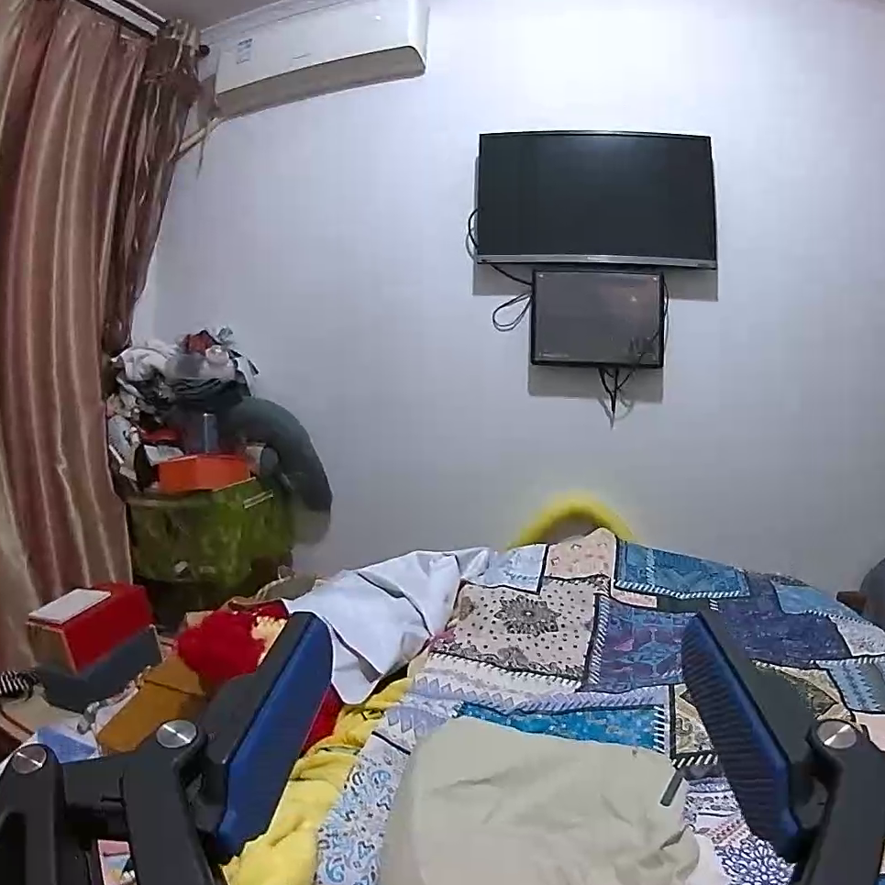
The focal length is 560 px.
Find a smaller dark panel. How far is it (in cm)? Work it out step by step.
Location: (598, 319)
Opposite edges: (531, 317), (663, 320)
Size in pixels = √((663 − 531)² + (320 − 317)²) = 132 px
Real size ≈ 39.7 cm
Distance from the camera = focal length × real size ÷ size in pixels = 560 × 39.7 ÷ 132 = 168.4 cm
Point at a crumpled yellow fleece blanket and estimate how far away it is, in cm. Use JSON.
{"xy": [286, 856], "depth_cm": 35.8}
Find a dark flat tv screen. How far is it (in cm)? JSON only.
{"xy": [595, 195], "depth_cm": 156.5}
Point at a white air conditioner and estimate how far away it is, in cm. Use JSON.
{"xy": [323, 67], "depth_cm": 155.9}
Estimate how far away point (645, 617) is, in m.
0.92
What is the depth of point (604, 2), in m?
1.48
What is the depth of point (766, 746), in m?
0.07
